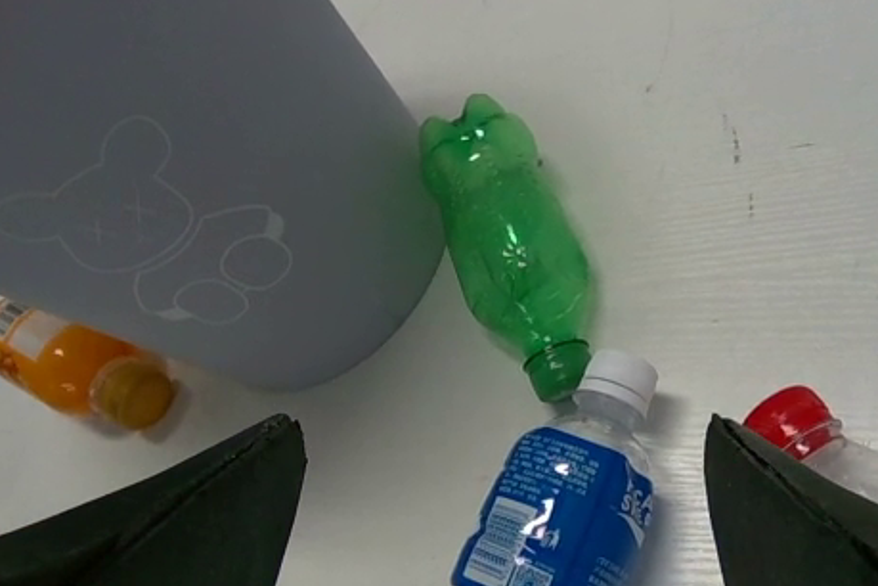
### From the camera's view, the space between the green bottle at 515,246 and the orange bottle at 81,370 lies on which side of the green bottle at 515,246, right or left?
left

### From the viewpoint of someone looking out from the camera, is the orange bottle at 81,370 on their left or right?
left

